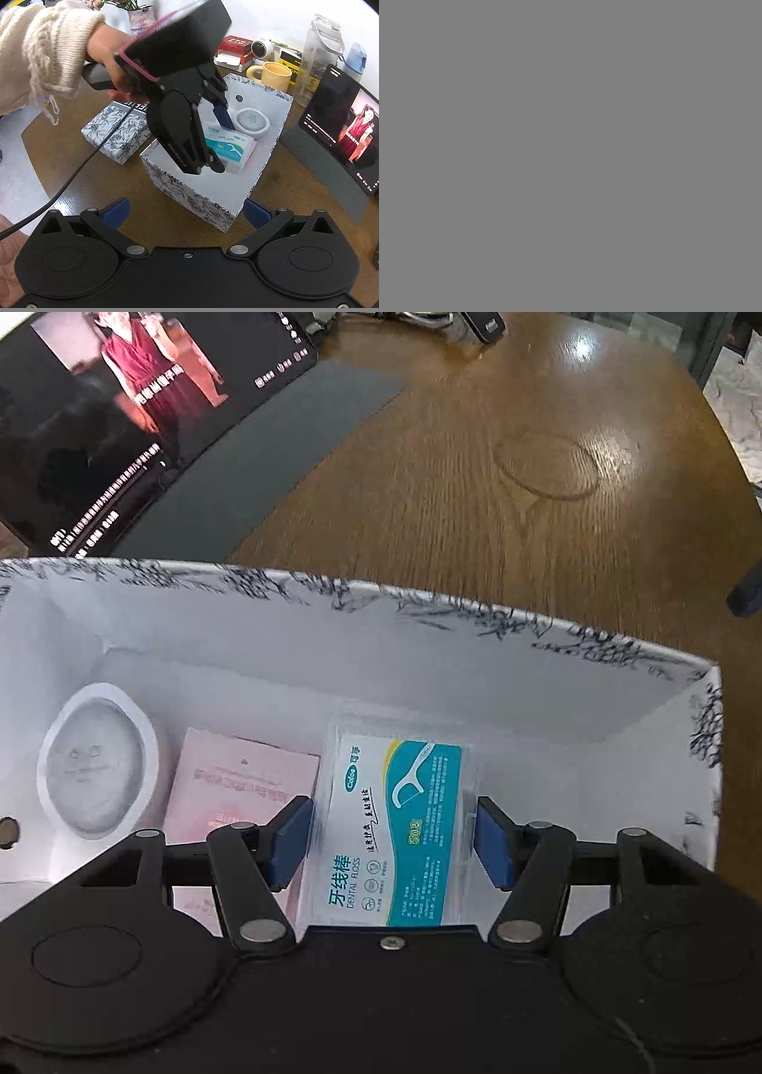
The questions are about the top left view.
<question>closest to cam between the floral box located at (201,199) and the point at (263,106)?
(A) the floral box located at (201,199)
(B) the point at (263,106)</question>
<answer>A</answer>
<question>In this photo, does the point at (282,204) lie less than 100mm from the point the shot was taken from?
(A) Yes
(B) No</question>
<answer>B</answer>
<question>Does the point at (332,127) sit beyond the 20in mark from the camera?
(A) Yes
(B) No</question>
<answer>B</answer>
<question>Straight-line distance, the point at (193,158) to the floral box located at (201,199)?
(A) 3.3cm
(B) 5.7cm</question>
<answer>B</answer>
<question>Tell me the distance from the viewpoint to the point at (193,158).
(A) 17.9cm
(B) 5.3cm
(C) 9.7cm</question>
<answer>A</answer>
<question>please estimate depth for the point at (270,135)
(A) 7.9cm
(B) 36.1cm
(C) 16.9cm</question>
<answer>B</answer>
